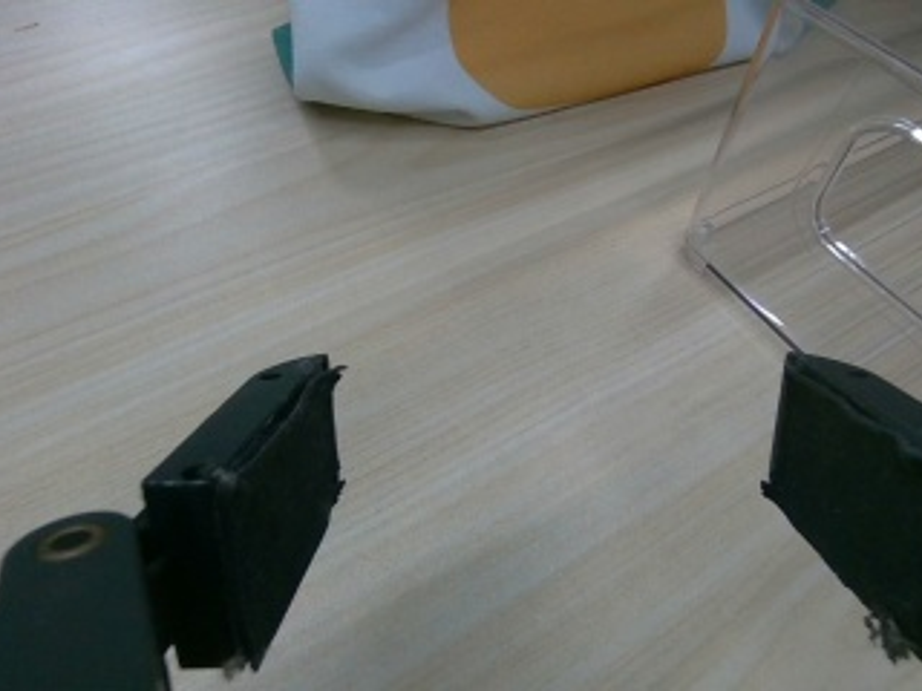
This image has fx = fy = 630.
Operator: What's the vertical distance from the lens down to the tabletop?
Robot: 0.138 m
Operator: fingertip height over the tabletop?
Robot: 0.043 m
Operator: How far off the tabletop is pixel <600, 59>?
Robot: 0.018 m
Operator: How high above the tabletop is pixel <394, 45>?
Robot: 0.028 m
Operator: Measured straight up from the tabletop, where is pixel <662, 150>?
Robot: 0.000 m
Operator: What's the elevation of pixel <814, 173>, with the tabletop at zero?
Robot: 0.000 m
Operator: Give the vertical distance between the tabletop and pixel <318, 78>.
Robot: 0.019 m
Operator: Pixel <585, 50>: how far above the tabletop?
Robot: 0.021 m
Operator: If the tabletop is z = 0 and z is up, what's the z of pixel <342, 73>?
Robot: 0.021 m
